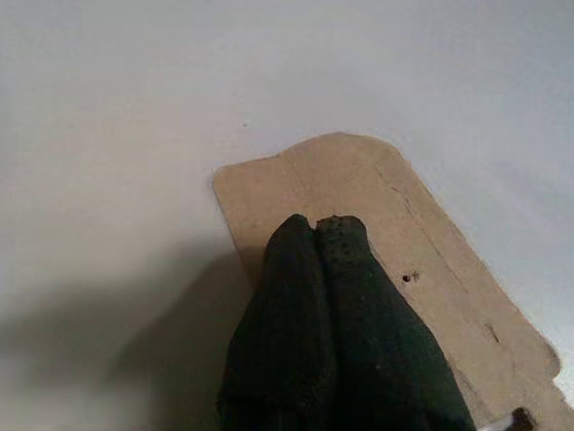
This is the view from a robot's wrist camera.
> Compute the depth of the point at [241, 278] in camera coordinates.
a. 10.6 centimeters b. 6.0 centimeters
a
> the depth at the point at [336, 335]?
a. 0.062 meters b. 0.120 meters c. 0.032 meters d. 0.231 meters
a
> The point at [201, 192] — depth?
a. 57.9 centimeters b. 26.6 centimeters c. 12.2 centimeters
c
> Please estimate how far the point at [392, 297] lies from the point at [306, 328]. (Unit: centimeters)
1.6 centimeters
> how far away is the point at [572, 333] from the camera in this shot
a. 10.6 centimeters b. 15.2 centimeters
a
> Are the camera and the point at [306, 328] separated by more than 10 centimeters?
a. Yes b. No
b
